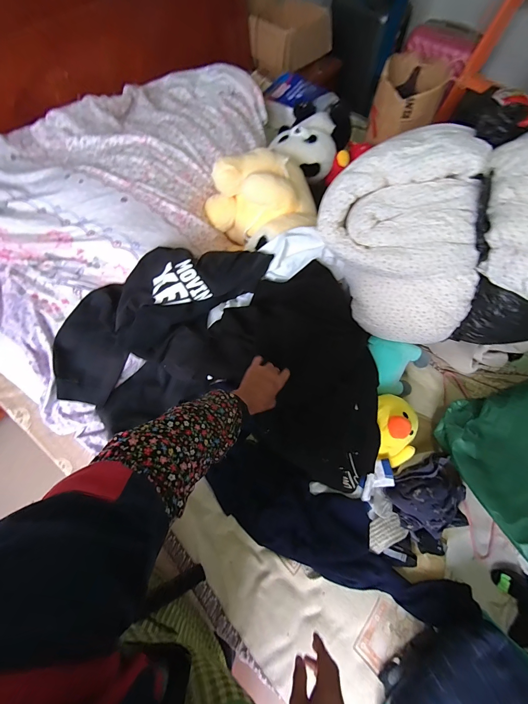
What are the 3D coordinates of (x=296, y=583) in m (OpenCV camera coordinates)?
(0.069, 0.490, 0.660)

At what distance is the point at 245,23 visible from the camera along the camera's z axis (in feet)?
4.60

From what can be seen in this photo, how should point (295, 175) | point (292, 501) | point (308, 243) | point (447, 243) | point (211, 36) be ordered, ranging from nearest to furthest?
point (447, 243)
point (292, 501)
point (308, 243)
point (295, 175)
point (211, 36)

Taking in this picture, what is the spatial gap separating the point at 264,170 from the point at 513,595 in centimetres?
114.2

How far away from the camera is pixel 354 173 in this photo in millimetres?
640

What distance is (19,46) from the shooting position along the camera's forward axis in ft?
3.20

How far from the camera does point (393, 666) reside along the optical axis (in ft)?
1.97

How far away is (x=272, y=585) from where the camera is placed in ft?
2.17

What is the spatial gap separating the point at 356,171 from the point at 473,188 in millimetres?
220

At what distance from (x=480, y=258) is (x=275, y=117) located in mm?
1087

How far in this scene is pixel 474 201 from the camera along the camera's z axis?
1.932 feet

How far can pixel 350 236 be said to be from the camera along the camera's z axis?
2.186ft

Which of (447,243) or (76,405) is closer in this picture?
(447,243)

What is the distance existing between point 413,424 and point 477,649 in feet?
1.27

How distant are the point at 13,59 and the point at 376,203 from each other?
1245 mm

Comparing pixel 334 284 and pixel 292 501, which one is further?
pixel 334 284

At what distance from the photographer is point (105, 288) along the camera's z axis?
772 mm

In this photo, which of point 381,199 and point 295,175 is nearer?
point 381,199

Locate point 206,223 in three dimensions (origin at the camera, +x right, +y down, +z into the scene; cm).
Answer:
(-16.4, -37.0, 89.7)

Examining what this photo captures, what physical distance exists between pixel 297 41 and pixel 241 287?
1467 mm

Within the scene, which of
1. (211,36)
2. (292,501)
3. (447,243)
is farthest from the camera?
(211,36)

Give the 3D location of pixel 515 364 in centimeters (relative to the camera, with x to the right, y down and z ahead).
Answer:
(70.9, 3.6, 87.9)

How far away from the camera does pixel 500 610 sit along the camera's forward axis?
2.140 feet
